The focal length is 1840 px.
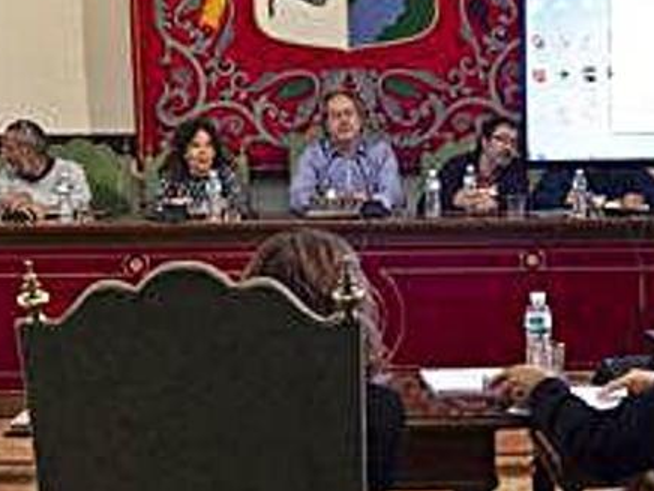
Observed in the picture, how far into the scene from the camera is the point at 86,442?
292 centimetres

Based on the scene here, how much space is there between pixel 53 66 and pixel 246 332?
20.0ft

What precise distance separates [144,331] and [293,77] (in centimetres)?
577

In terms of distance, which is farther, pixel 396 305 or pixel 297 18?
pixel 297 18

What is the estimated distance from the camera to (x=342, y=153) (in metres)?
7.61

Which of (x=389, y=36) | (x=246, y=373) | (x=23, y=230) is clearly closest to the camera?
(x=246, y=373)

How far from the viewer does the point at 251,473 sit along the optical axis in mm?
2912

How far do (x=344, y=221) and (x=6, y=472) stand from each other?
1642 millimetres

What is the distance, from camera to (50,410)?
2923 millimetres

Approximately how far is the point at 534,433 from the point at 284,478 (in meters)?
0.72

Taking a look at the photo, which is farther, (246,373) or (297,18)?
(297,18)

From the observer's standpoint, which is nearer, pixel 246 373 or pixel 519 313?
pixel 246 373

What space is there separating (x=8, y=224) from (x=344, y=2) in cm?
231

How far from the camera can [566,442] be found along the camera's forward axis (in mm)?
3091

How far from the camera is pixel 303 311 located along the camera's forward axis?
284 centimetres

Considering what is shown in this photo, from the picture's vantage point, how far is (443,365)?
6.93m

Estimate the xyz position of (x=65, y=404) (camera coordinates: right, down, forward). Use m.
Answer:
(-0.41, 0.25, 2.92)

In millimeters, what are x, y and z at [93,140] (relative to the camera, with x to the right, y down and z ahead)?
(-1093, -494, 8709)

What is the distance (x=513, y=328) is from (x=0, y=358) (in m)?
1.92

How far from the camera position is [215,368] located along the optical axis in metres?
2.86

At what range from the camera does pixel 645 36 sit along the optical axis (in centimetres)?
479

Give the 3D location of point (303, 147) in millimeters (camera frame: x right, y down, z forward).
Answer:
(-103, -434, 8192)

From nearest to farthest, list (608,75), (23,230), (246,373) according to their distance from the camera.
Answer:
(246,373)
(608,75)
(23,230)
